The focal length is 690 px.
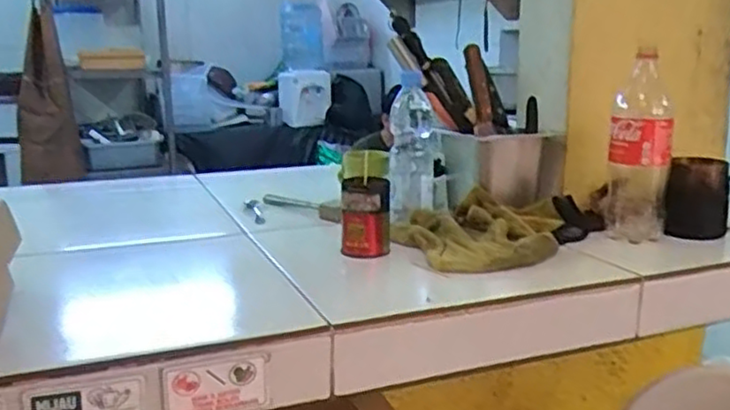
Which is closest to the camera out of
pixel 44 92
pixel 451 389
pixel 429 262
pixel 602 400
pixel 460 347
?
pixel 460 347

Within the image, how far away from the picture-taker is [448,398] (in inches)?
41.33

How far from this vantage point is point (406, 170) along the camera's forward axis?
3.292ft

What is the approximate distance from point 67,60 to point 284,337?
7.275 feet

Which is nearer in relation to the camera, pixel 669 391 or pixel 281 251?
pixel 669 391

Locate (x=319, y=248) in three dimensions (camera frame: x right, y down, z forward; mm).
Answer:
(-68, 66, 1038)

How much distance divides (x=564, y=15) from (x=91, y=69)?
2138 millimetres

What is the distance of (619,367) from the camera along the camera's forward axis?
1157 millimetres

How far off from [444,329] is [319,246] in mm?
337

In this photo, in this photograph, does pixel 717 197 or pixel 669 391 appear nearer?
pixel 669 391

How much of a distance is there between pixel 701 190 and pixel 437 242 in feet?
1.242

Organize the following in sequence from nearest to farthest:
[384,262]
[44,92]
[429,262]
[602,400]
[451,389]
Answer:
[429,262] < [384,262] < [451,389] < [602,400] < [44,92]

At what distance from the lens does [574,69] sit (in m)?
1.036

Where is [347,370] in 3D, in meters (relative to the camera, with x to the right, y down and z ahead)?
(-0.018, 0.171, 0.714)

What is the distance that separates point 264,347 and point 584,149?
2.093ft

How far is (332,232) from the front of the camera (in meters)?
1.062

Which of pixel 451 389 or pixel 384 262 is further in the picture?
pixel 451 389

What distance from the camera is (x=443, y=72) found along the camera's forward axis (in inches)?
43.90

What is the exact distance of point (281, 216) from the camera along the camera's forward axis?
112.1 centimetres

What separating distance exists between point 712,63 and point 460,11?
1759mm

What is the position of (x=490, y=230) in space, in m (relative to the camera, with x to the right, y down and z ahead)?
(0.170, 0.034, 0.935)

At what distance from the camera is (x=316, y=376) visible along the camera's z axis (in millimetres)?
700

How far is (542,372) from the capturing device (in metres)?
1.104
